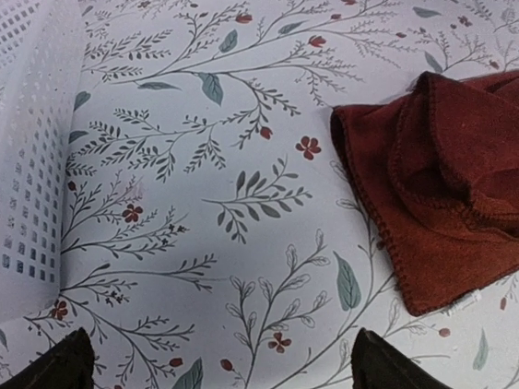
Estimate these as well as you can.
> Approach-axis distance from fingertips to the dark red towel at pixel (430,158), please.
9.1 centimetres
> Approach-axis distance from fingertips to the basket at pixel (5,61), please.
28.0 centimetres
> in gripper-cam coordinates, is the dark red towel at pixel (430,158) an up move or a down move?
Up
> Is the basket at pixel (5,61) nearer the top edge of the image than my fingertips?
Yes
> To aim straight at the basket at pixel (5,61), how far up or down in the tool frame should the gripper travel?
10.4 centimetres up
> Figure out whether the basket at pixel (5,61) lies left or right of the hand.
Left
